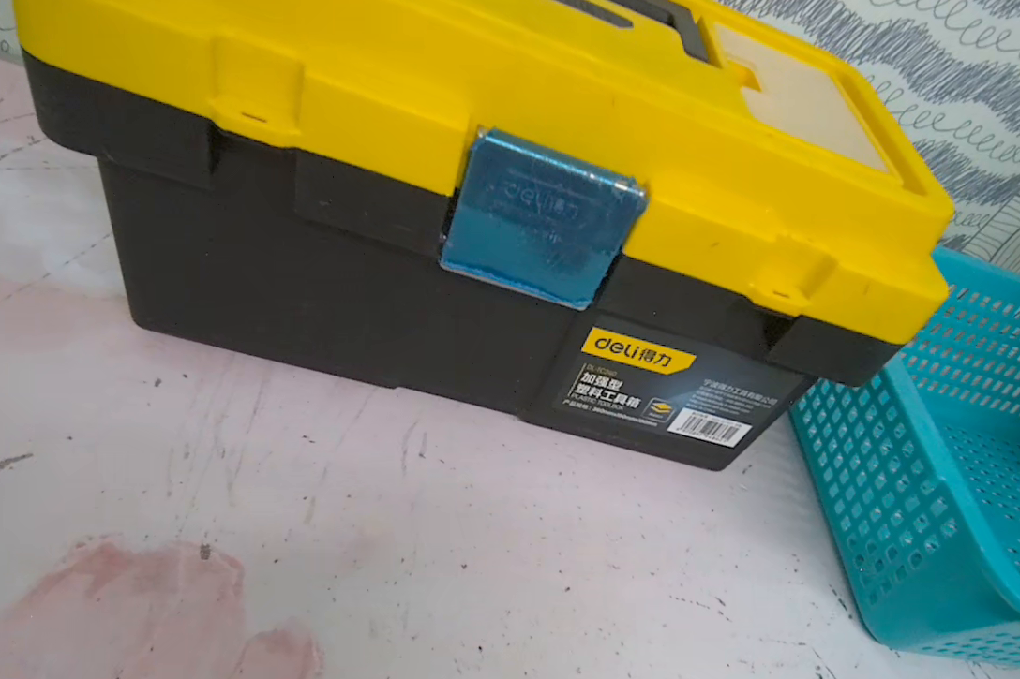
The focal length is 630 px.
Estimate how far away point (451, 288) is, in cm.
27.7
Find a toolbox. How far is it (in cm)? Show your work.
Position in the image: (472, 171)
Endpoints: (19, 30), (931, 257)
Size in the image = √((931 - 19)² + (257 - 30)²) = 940 px
Physical size ≈ 33.3 cm
Distance from the camera = focal length · physical size / size in the image = 630 · 33.3 / 940 = 22.3 cm
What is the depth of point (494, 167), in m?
0.22
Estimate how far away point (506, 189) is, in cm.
22.6
